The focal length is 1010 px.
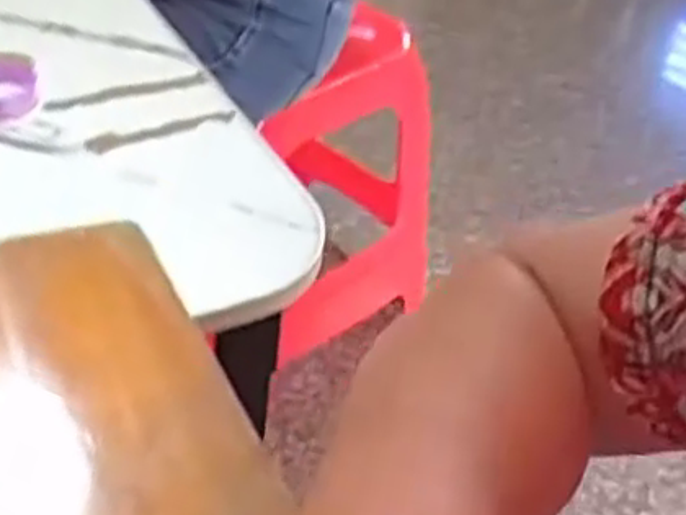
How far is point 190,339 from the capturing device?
401 millimetres

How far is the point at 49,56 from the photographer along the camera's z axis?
65.4cm

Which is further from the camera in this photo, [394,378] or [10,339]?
[10,339]

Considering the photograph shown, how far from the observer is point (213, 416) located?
0.370 m

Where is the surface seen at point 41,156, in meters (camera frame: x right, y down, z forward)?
(-0.170, -0.057, 0.554)

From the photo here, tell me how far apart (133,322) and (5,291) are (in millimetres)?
53

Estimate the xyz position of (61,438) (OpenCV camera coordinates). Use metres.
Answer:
(-0.097, 0.062, 0.345)

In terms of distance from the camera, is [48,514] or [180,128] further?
[180,128]

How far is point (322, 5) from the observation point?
39.37 inches

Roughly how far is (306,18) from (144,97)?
16.72 inches

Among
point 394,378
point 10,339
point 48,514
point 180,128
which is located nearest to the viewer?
point 394,378

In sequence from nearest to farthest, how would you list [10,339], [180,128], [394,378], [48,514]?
[394,378] → [48,514] → [10,339] → [180,128]

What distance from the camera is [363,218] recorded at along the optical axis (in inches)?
65.35

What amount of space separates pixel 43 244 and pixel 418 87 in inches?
32.72

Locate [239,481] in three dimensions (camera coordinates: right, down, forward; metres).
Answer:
(-0.036, 0.075, 0.349)

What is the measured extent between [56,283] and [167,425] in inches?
3.39

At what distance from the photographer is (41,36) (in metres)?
0.646

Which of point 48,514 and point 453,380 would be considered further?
point 48,514

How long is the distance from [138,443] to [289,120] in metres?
0.876

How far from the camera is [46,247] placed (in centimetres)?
42.2

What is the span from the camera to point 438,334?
297 mm

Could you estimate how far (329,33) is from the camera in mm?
1031

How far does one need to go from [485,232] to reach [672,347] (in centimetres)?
139.7
